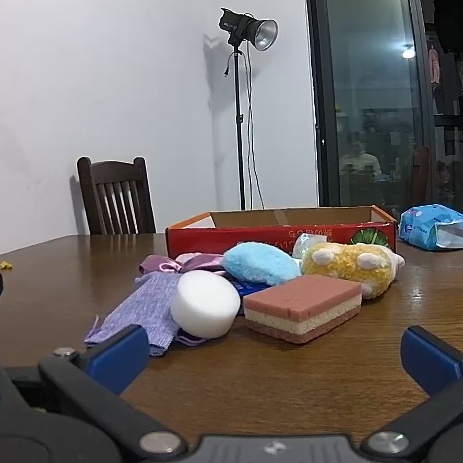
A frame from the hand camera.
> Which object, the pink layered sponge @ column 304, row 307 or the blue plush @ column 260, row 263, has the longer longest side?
the pink layered sponge
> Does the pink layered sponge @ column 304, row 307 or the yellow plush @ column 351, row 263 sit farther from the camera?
the yellow plush
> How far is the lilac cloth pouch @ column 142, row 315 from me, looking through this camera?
roughly 341 mm
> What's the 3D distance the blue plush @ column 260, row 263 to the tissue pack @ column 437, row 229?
roughly 359 mm
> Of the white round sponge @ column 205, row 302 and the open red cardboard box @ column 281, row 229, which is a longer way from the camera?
the open red cardboard box
